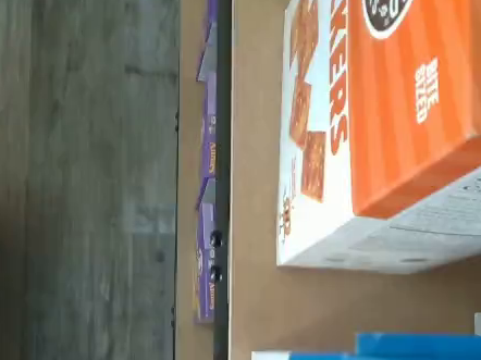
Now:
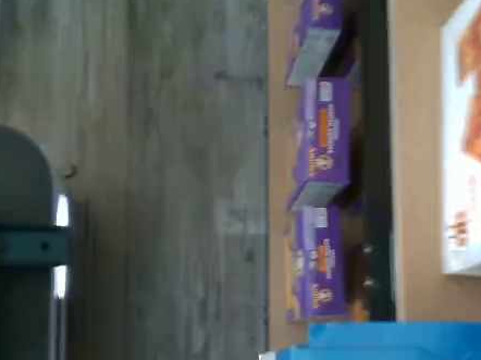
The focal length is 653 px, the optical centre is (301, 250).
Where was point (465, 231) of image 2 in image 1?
[288, 218]
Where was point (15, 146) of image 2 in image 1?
out of view
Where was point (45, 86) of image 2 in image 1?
out of view
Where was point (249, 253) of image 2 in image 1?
[159, 254]
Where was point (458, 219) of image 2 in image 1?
[285, 206]
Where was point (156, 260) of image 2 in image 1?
[58, 260]
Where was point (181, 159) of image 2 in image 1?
[87, 155]
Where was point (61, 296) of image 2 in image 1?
out of view
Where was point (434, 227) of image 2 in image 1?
[272, 217]
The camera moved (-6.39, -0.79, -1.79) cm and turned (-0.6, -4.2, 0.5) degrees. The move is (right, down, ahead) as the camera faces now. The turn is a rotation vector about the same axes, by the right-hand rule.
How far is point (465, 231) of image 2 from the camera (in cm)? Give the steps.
In image 1: (288, 218)
Lens distortion: small
Without the rotation = (288, 218) rotated by (0.6, 4.2, -0.5) degrees = (336, 211)
Disparity in x = 336 - 465 = -129 px
Pixels from centre = 336 - 301 = 35 px
Depth = (focal length * move right - pixels from centre * move ahead) / disparity = (653 * (-6.39) - 35 * (-1.79)) / (-129) = (-4172.67 - (-62.65)) / (-129) = -4110.02 / (-129) = 31.9 cm
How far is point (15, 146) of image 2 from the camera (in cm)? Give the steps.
In image 1: out of view, so can't triangulate
Depth ≈ 68.7 cm
